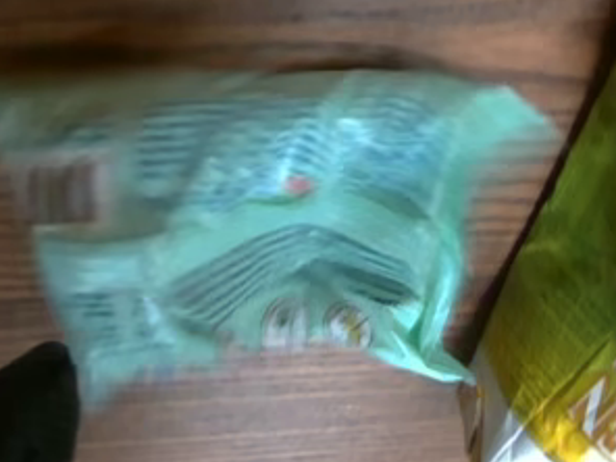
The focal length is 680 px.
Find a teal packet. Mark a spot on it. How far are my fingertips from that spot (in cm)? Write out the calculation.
Where the fingertips would meet: pixel (339, 381), depth ~ 9.5 cm
Teal packet: pixel (244, 200), depth ~ 13.7 cm
Forward = object depth - fingertip depth = 13.7 - 9.5 = 4.2 cm
Right of the fingertips ~ -2.0 cm
Down from the fingertips ~ -2.2 cm
Total distance = sqrt(forward**2 + right**2 + down**2) = sqrt(4.2**2 + (-2.0)**2 + (-2.2)**2) = 5.1 cm
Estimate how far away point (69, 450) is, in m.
0.096
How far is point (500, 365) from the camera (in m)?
0.182
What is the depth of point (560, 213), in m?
0.181
